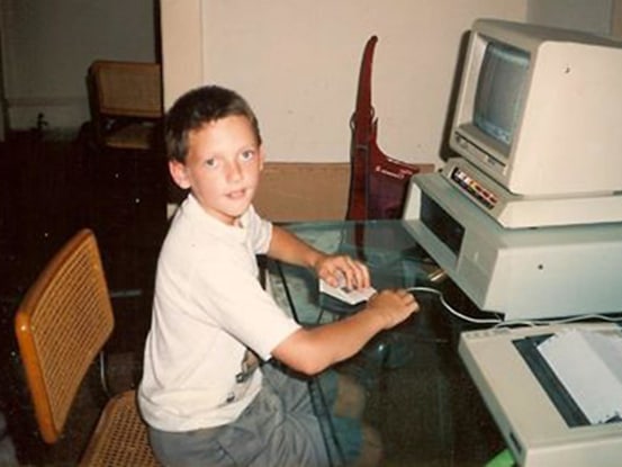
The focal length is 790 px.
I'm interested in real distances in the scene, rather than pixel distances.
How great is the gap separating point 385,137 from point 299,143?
315mm

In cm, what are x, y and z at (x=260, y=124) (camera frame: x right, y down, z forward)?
(-18, -39, 281)

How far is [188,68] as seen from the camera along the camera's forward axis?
2.66 m

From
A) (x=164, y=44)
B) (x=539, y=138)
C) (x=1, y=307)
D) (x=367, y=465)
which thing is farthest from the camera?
(x=1, y=307)

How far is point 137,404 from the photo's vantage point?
1.66m

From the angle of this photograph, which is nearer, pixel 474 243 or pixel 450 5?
pixel 474 243

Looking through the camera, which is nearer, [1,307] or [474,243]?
[474,243]

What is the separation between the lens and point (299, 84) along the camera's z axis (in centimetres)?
279

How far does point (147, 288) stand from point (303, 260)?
5.74 ft

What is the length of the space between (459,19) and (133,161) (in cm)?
266

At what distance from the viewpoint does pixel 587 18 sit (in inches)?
91.4

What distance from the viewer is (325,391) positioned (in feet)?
4.57

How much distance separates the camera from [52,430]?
1.36 metres

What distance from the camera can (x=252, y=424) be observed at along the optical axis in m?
1.45

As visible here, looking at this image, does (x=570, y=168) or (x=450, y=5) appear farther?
(x=450, y=5)

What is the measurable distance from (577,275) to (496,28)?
1.84 feet

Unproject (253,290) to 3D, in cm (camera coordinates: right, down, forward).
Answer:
(-9, 9, 129)

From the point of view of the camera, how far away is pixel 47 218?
4.04m

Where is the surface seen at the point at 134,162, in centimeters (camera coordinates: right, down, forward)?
(-108, -43, 487)

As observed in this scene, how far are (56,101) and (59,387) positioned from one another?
14.6 feet

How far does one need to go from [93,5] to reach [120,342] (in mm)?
3143

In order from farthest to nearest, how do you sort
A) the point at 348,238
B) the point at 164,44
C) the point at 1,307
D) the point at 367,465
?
1. the point at 1,307
2. the point at 164,44
3. the point at 348,238
4. the point at 367,465

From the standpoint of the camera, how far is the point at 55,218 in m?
4.04
